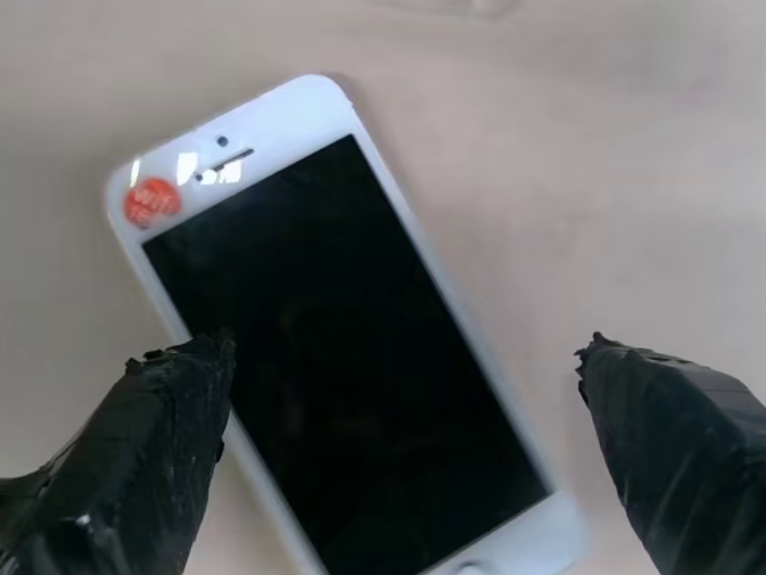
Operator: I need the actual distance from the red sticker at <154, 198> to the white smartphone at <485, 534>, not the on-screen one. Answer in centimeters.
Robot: About 10.0 centimeters
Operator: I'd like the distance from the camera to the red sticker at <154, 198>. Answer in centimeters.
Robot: About 11.2 centimeters
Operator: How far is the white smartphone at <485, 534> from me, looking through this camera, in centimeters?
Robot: About 10.8 centimeters
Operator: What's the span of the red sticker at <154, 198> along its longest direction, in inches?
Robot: About 0.5 inches
